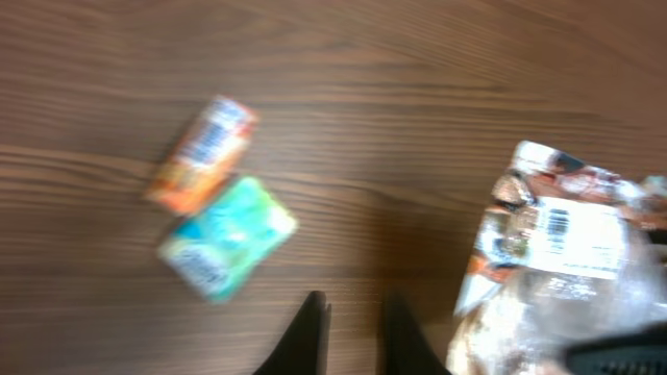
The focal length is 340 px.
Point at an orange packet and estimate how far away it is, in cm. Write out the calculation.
Location: (193, 175)
Opposite edges: (169, 209), (242, 105)
Span in the image = sqrt((242 - 169)^2 + (209 - 105)^2) = 127 px
Actual span: about 7.4 cm
Distance = focal length * actual span / span in the image = 340 * 7.4 / 127 = 19.8 cm
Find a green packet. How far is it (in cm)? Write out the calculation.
Location: (221, 243)
Opposite edges: (187, 279), (269, 195)
Span in the image = sqrt((269 - 187)^2 + (279 - 195)^2) = 117 px
Actual span: about 7.5 cm
Distance = focal length * actual span / span in the image = 340 * 7.5 / 117 = 21.8 cm
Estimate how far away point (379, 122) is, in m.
0.301
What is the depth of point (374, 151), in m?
0.298
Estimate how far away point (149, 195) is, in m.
0.231
